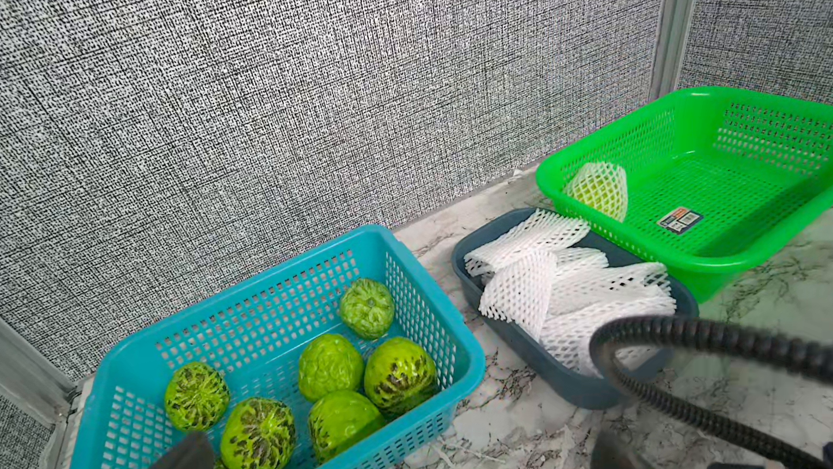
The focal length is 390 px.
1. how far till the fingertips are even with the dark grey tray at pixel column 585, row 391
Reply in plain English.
18.6cm in the pointing direction.
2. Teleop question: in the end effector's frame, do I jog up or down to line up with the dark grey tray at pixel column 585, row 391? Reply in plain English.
The gripper should go down.
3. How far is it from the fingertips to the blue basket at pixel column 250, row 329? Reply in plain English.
42.4cm from the fingertips.
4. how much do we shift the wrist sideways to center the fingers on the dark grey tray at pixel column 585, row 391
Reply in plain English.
I'd say 17.2cm right.
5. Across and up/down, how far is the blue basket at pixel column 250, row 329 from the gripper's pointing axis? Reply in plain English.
It's 17.4cm left and 22.9cm down in the gripper's frame.
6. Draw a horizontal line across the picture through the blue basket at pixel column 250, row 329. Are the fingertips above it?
No.
